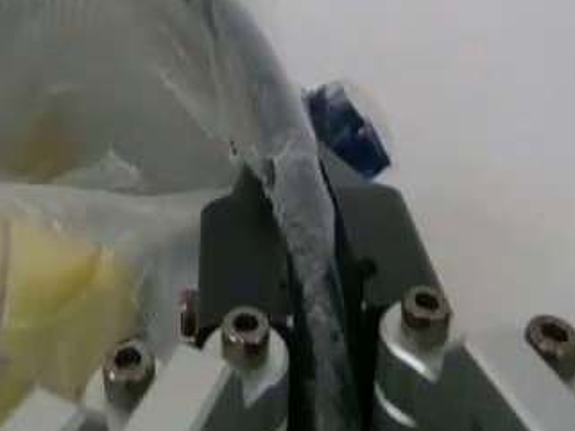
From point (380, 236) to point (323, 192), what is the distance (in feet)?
0.042

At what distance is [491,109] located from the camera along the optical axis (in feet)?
1.111

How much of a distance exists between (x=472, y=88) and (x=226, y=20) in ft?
0.787

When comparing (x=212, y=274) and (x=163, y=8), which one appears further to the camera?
(x=163, y=8)

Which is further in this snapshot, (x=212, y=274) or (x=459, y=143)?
(x=459, y=143)

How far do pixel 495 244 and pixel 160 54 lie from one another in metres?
0.266

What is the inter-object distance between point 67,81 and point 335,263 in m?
0.098

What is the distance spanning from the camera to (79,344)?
0.405 ft

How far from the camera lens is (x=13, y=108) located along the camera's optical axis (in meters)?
0.165

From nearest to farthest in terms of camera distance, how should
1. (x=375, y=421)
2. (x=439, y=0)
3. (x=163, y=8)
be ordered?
(x=375, y=421)
(x=163, y=8)
(x=439, y=0)

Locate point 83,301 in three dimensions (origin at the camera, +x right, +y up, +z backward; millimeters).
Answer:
(-45, -14, -124)

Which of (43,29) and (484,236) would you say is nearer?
(43,29)

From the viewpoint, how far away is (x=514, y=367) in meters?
0.077

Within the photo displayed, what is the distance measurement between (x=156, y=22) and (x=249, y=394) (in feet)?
0.290

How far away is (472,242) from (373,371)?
27.9 cm

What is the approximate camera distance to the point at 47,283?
0.121 m

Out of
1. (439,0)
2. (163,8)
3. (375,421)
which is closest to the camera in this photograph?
(375,421)

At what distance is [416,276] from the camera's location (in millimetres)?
98

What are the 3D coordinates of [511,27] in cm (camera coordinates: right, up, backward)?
(12.1, 7.7, -32.6)

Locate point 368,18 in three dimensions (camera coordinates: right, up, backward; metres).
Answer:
(0.044, 0.083, -0.328)

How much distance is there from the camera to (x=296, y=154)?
4.38 inches

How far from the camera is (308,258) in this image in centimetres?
10.5

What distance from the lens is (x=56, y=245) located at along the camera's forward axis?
12.6 centimetres
